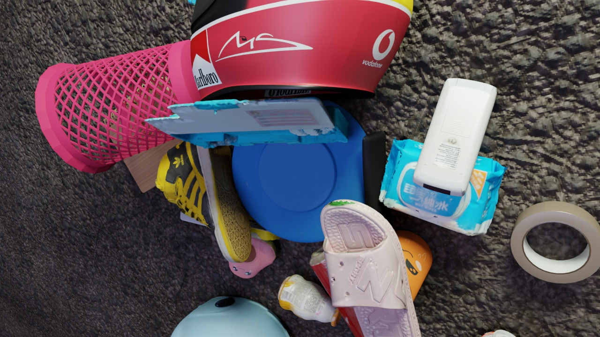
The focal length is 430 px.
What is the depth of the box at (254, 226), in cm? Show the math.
Opposite edges: (180, 213), (277, 236)
Actual size across the line of sight: about 17.5 cm
Size in the image = sqrt((277 - 180)^2 + (236 - 213)^2) = 100 px
Depth = focal length * actual size / size in the image = 430 * 17.5 / 100 = 75.2 cm
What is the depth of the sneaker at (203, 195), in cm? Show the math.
Opposite edges: (161, 159), (250, 250)
Actual size across the line of sight: about 20.6 cm
Size in the image = sqrt((250 - 161)^2 + (250 - 159)^2) = 127 px
Depth = focal length * actual size / size in the image = 430 * 20.6 / 127 = 69.7 cm
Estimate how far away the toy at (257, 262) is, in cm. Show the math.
Opposite edges: (270, 241), (238, 276)
Actual size across the line of sight: about 8.4 cm
Size in the image = sqrt((270 - 238)^2 + (276 - 241)^2) = 47 px
Depth = focal length * actual size / size in the image = 430 * 8.4 / 47 = 76.9 cm
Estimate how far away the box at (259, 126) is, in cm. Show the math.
Opposite edges: (153, 126), (345, 118)
Actual size across the line of sight: about 23.9 cm
Size in the image = sqrt((345 - 153)^2 + (126 - 118)^2) = 192 px
Depth = focal length * actual size / size in the image = 430 * 23.9 / 192 = 53.5 cm
